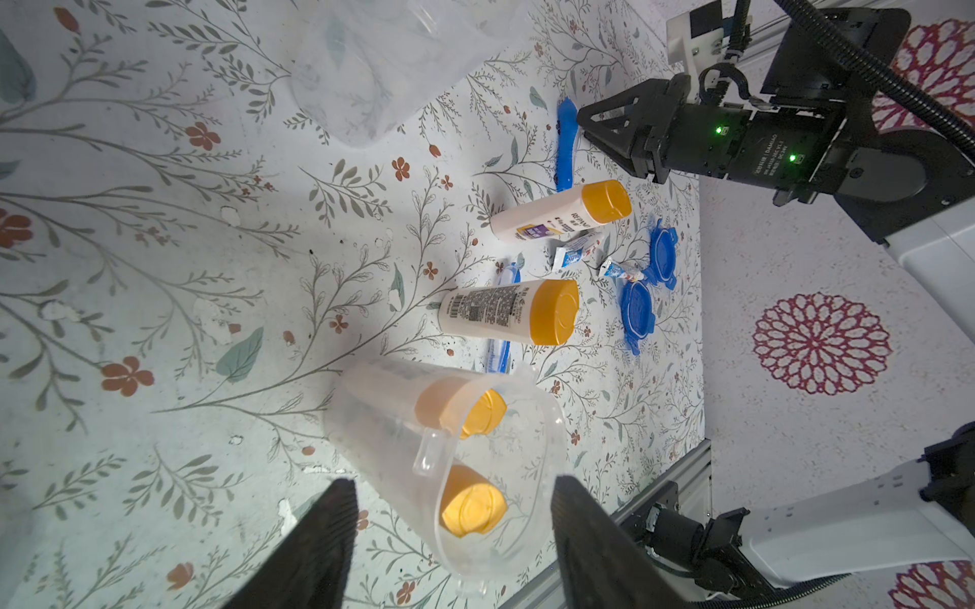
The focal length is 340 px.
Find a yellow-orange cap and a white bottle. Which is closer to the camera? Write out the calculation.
Yellow-orange cap: at (556, 297), depth ≈ 20.6 cm
White bottle: at (587, 206), depth ≈ 25.0 cm
Comparison: 20.6 < 25.0
Closer to the camera: yellow-orange cap
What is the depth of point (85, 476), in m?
0.161
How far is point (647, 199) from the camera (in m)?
0.520
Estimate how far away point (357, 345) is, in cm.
24.1
